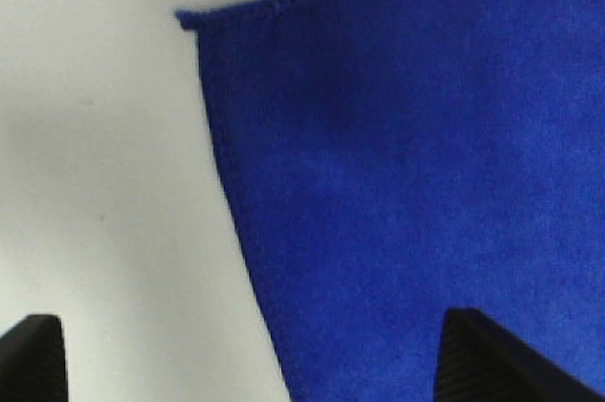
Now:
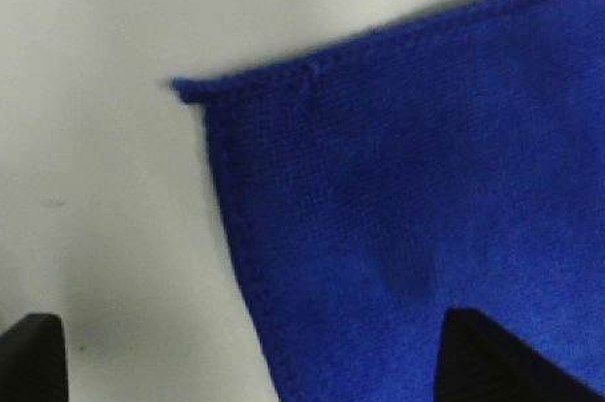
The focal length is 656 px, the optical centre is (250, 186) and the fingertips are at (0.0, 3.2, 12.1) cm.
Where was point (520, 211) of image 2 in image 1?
[429, 128]
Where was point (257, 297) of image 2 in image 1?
[233, 185]
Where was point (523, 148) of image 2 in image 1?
[431, 79]
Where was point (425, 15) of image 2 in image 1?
out of view
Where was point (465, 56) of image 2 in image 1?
[387, 4]
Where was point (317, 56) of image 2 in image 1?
out of view
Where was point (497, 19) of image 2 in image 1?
out of view
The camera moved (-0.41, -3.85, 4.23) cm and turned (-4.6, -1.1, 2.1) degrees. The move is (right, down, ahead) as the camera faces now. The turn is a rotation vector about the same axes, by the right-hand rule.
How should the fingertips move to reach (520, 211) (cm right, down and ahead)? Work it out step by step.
Match in image 1: (429, 128)
Lens distortion: small
Corrected for the turn = (429, 128) rotated by (4.6, 1.1, -2.1) degrees = (441, 67)
Parallax in y = 67 - 211 = -144 px
Pixels from centre = 67 - 186 = -119 px
Depth = (focal length * move down - pixels from centre * move ahead) / parallax = (656 * (-3.85) - (-119) * 4.23) / (-144) = (-2525.6 - (-503.37)) / (-144) = -2022.23 / (-144) = 14.0 cm
Right of the camera = (x - centre x) * depth / focal length = (520 - 250) * 14.0 / 656 = 5.8 cm
Down from the camera = (y - centre y) * depth / focal length = (211 - 186) * 14.0 / 656 = 0.5 cm
Offset = (right, down, depth) - fingertips = (5.8, 0.5, 14.0) - (0.0, 3.2, 12.1) = (5.8, -2.7, 1.9) cm
Between the fingers? no
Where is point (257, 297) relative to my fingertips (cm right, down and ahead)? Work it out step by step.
Match in image 1: (233, 185)
Lens distortion: small
Corrected for the turn = (233, 185) rotated by (4.6, 1.1, -2.1) degrees = (245, 133)
Parallax in y = 133 - 297 = -164 px
Pixels from centre = 133 - 186 = -53 px
Depth = (focal length * move down - pixels from centre * move ahead) / parallax = (656 * (-3.85) - (-53) * 4.23) / (-164) = (-2525.6 - (-224.19)) / (-164) = -2301.41 / (-164) = 14.0 cm
Right of the camera = (x - centre x) * depth / focal length = (257 - 250) * 14.0 / 656 = 0.1 cm
Down from the camera = (y - centre y) * depth / focal length = (297 - 186) * 14.0 / 656 = 2.4 cm
Offset = (right, down, depth) - fingertips = (0.1, 2.4, 14.0) - (0.0, 3.2, 12.1) = (0.1, -0.8, 1.9) cm
Between the fingers? no
